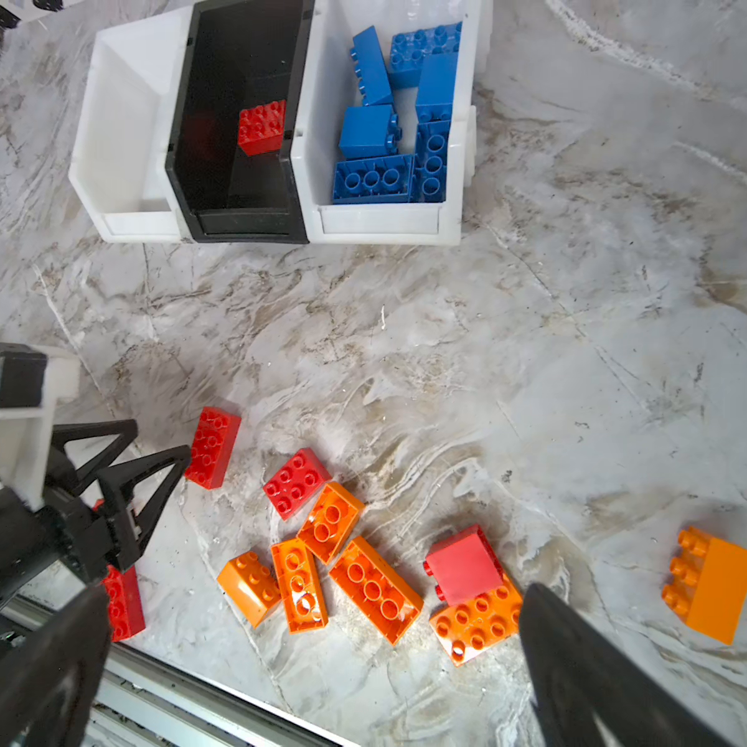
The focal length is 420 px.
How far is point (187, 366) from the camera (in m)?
0.421
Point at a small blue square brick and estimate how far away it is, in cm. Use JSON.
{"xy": [371, 133], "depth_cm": 32.8}
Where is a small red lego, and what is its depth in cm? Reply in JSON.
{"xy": [259, 122], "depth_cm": 38.8}
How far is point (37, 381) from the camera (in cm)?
24.4
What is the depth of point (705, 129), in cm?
27.3
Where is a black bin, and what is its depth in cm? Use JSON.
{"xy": [247, 37], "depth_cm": 37.2}
